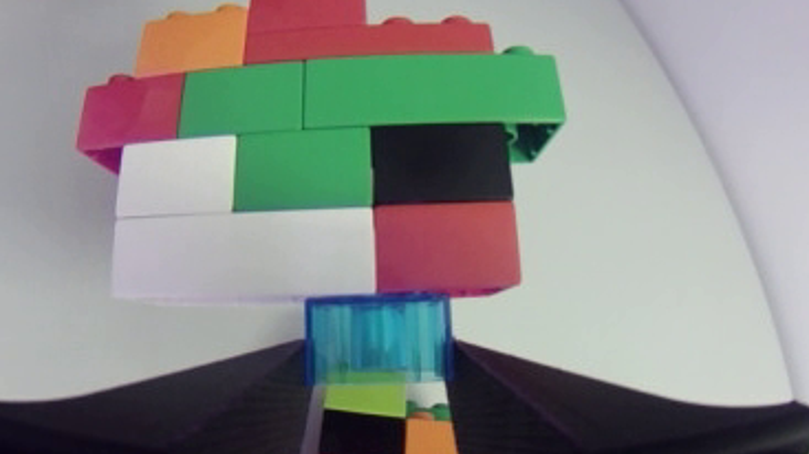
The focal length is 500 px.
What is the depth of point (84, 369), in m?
0.19
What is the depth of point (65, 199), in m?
0.22
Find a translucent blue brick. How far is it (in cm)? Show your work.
Pixel: (378, 333)
Edge pixels: (307, 338), (450, 338)
Span in pixels = 450 - 307 = 143 px
True span ≈ 3.0 cm
Distance = focal length · true span / span in pixels = 500 · 3.0 / 143 = 10.5 cm
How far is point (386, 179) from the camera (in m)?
0.11
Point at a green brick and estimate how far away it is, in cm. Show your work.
Pixel: (300, 168)
Edge pixels: (237, 172), (369, 167)
Span in pixels = √((369 - 237)² + (172 - 167)²) = 132 px
True span ≈ 3.0 cm
Distance = focal length · true span / span in pixels = 500 · 3.0 / 132 = 11.4 cm
